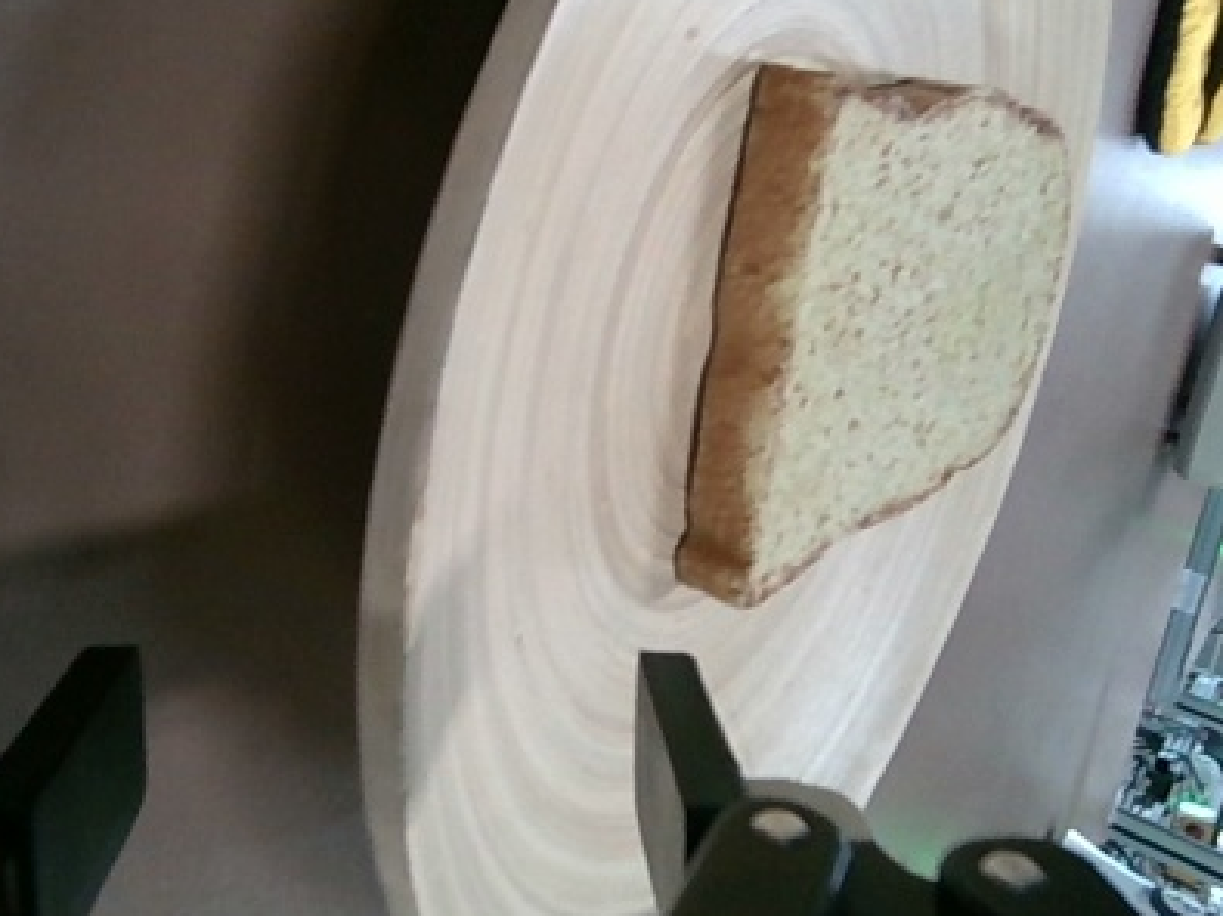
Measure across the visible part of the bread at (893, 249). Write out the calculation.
Real span ~ 11.1 cm
Edge pixels: (849, 534), (920, 82)
Span in pixels = sqrt((920 - 849)**2 + (534 - 82)**2) = 458 px
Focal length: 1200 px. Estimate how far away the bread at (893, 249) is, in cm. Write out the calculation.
Distance from the camera = focal length * real span / span in pixels = 1200 * 11.1 / 458 = 29.1 cm
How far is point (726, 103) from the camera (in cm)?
24.2
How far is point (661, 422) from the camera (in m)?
0.256
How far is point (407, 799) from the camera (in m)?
0.157
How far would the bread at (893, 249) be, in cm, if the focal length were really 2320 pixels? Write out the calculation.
Distance from the camera = focal length * real span / span in pixels = 2320 * 11.1 / 458 = 56.2 cm
